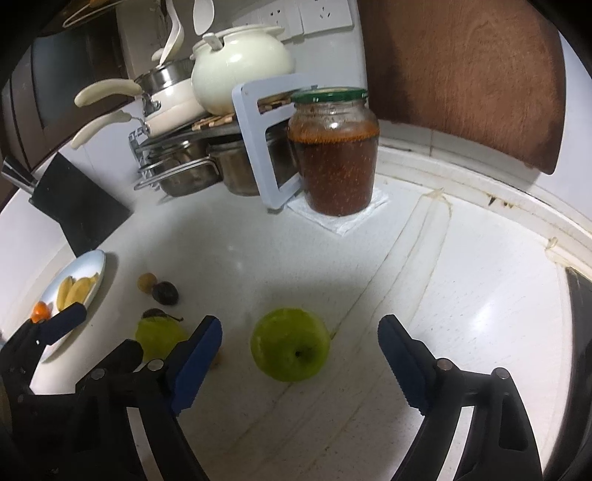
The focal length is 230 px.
Q1. In terms of depth, which comes first from the camera: the point at (166, 232) or the point at (362, 276)?
A1. The point at (362, 276)

Q2. Compared with the point at (305, 352), is the point at (316, 224) closer to the camera? Reply YES or NO.
A2. NO

Q3. Depth check: is the point at (437, 164) in front of the point at (326, 381) from the camera's point of view? Reply YES or NO.
A3. NO

Q4. Estimate the camera's range to the point at (123, 125).
A4. 36.6 cm

Q5. Give the 3D distance separating the point at (326, 381) and the point at (362, 276).
A5. 10.1 cm

Q6. Distance, the point at (166, 232) to the point at (437, 164)?
A6. 42.2 cm

Q7. How much is the distance from the point at (123, 125) to the point at (305, 352)?
A7. 62.2 cm

